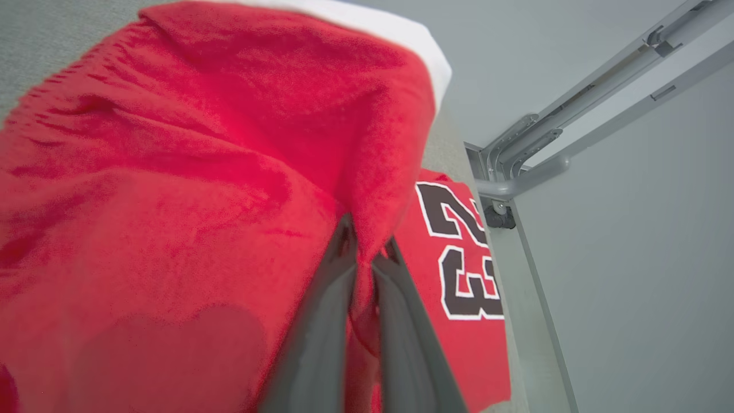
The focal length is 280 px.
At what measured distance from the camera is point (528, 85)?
67.3 cm

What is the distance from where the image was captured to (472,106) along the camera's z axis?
0.719m

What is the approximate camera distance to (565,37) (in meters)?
0.572

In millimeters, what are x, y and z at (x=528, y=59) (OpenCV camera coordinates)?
(365, -318, 609)

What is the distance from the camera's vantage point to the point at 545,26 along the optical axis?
1.800 ft

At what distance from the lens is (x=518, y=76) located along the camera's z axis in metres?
0.646

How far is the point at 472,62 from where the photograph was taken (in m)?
0.606

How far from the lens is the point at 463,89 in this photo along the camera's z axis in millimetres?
667

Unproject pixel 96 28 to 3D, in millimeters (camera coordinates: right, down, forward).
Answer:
(-158, -103, 158)

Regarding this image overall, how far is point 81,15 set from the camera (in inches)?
6.22

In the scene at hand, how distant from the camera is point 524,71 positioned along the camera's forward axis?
0.637 meters

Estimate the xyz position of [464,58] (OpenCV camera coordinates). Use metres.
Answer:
(0.217, -0.309, 0.597)
